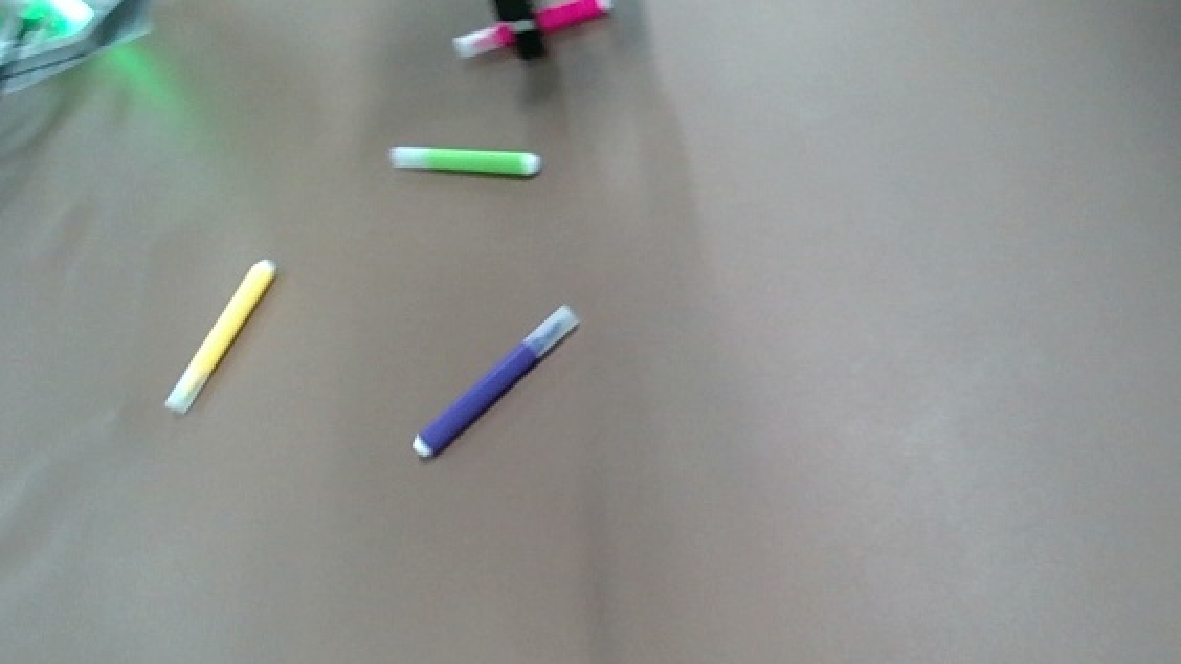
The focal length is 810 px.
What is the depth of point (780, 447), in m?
0.452
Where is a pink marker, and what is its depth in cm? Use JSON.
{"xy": [587, 7], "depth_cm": 64.3}
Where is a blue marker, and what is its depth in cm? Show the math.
Location: (560, 325)
Edge pixels: (417, 454), (572, 313)
Span in pixels = √((572 − 417)² + (454 − 313)²) = 210 px
Actual span ≈ 13.4 cm
Depth = focal length × actual span ÷ span in pixels = 810 × 13.4 ÷ 210 = 51.7 cm
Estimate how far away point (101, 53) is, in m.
0.888
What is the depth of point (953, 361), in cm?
44.1
